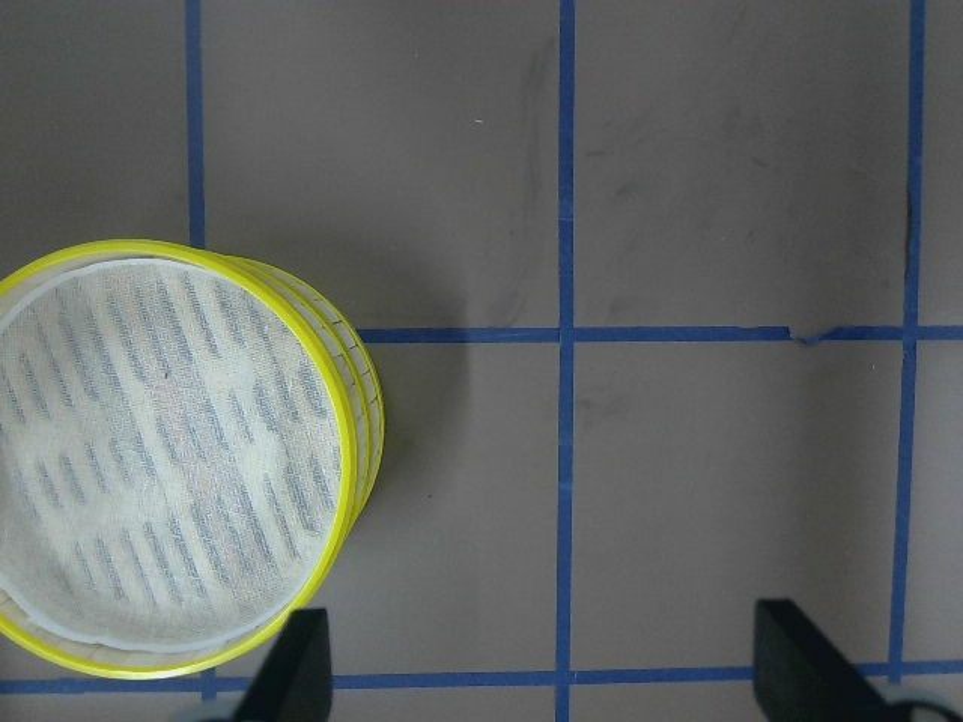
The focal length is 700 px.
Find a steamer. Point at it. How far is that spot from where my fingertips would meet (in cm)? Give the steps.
Where the fingertips would meet: pixel (537, 617), depth ≈ 16.0 cm
Steamer: pixel (175, 452), depth ≈ 37.9 cm
Ahead = object depth - fingertip depth = 37.9 - 16.0 = 21.9 cm
Right of the fingertips ≈ -18.3 cm
Down from the fingertips ≈ -0.8 cm
Distance = √(ahead² + right² + down²) = √(21.9² + (-18.3)² + (-0.8)²) = 28.6 cm
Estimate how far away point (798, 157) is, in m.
0.465
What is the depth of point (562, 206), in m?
0.462
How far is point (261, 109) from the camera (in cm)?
45.2
